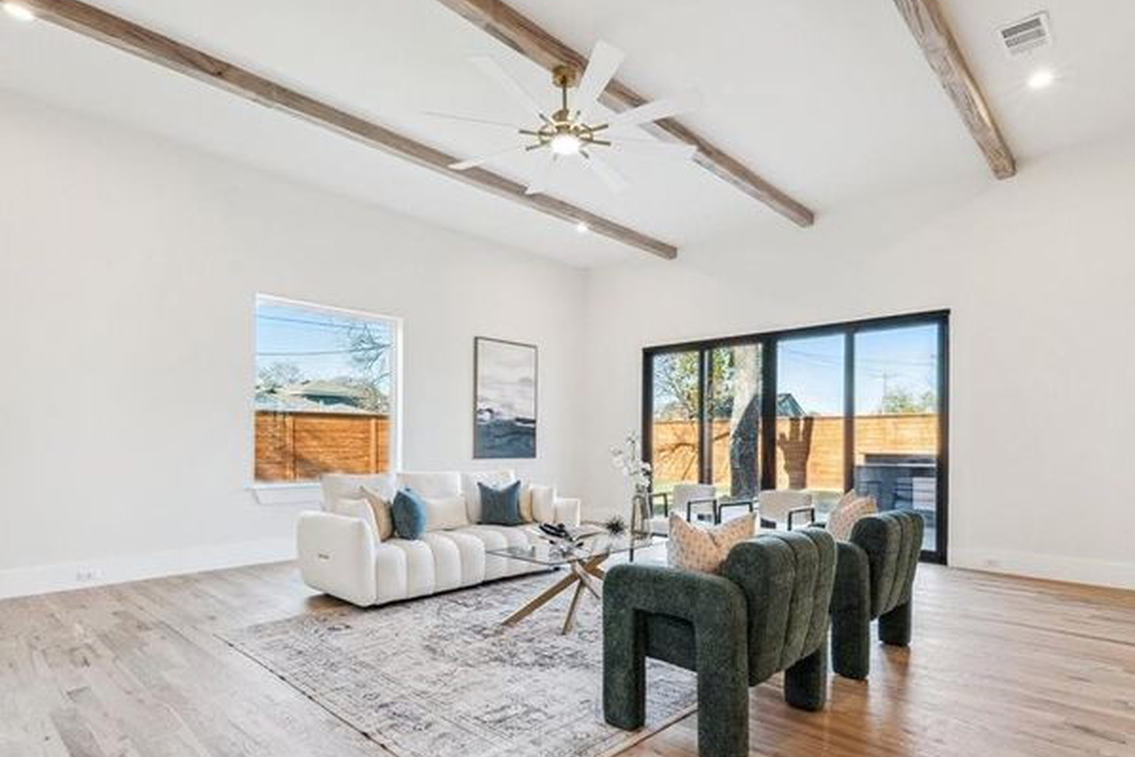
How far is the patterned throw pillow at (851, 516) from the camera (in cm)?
338.7
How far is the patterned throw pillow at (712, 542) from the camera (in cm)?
248.2
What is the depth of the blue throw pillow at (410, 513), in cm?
464.1
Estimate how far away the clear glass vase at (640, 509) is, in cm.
457.6
